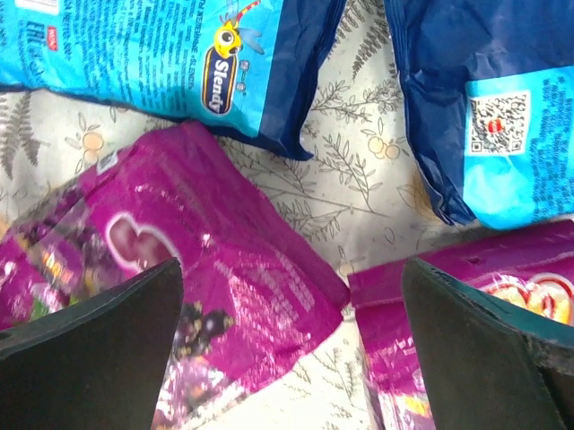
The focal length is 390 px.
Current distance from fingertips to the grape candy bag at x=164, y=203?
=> Something like 2.5 inches.
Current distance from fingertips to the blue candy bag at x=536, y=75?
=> Something like 5.4 inches.
